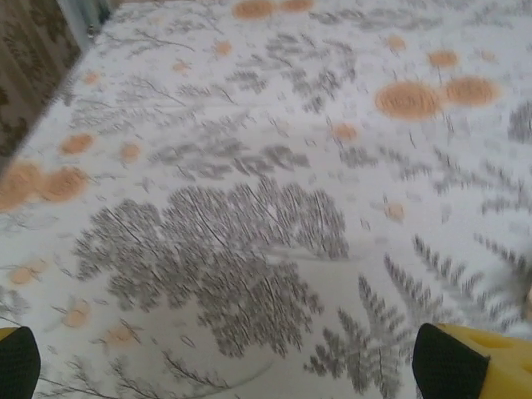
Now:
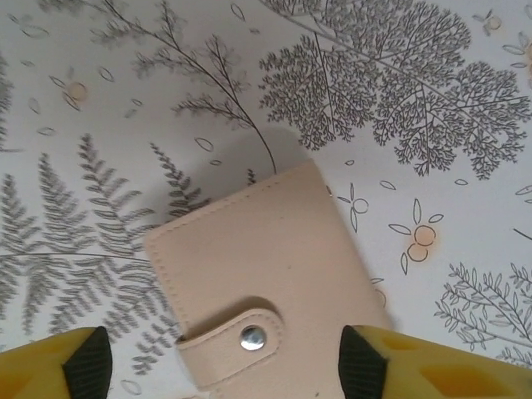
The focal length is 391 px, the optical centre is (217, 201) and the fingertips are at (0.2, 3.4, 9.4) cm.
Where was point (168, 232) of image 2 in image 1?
out of view
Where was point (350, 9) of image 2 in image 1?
out of view
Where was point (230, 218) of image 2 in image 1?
out of view
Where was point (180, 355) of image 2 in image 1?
out of view
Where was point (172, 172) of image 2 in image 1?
[503, 256]
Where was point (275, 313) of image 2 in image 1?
out of view
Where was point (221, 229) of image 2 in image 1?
out of view
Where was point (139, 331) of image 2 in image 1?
out of view
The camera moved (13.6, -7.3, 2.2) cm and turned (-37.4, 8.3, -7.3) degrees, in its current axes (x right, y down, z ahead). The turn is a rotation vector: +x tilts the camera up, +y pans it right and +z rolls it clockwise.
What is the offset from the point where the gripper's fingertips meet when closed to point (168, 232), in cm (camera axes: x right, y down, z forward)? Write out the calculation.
Same point in image 1: out of view, so can't triangulate
Depth ≈ 15.1 cm
Right of the camera = (x - centre x) · depth / focal length = (168 - 217) · 15.1 / 391 = -1.9 cm
Down from the camera = (y - centre y) · depth / focal length = (232 - 201) · 15.1 / 391 = 1.2 cm
Offset = (right, down, depth) - fingertips = (-1.9, 1.2, 15.1) - (0.2, 3.4, 9.4) = (-2.1, -2.2, 5.7) cm
Between the fingers? no
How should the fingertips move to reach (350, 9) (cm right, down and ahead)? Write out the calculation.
Same point in image 1: out of view, so can't triangulate
Depth ≈ 16.9 cm
Right of the camera = (x - centre x) · depth / focal length = (350 - 217) · 16.9 / 391 = 5.7 cm
Down from the camera = (y - centre y) · depth / focal length = (9 - 201) · 16.9 / 391 = -8.3 cm
Offset = (right, down, depth) - fingertips = (5.7, -8.3, 16.9) - (0.2, 3.4, 9.4) = (5.5, -11.7, 7.5) cm
Between the fingers? no
